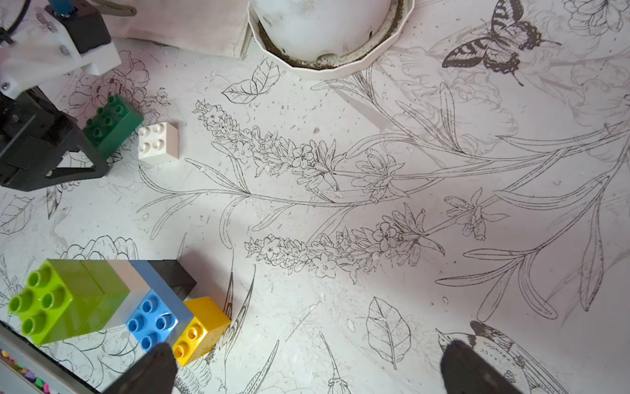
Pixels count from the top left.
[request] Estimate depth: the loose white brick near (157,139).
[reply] about 11 in
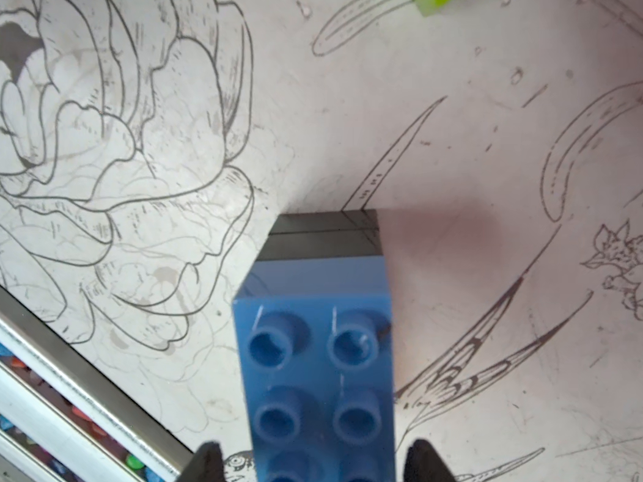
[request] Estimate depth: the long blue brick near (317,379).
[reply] about 3 in
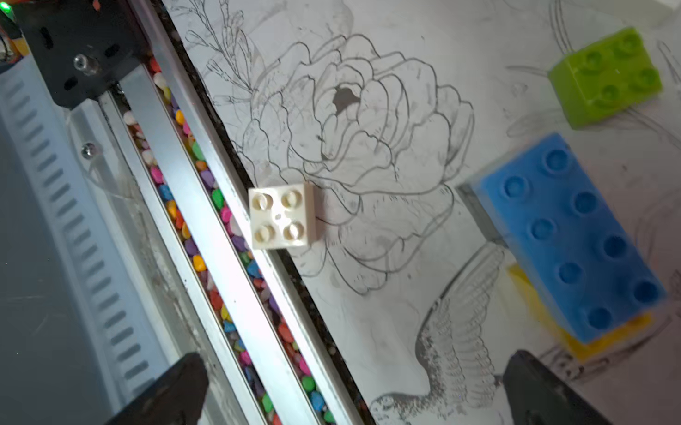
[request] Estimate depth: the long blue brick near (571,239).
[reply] about 4 in
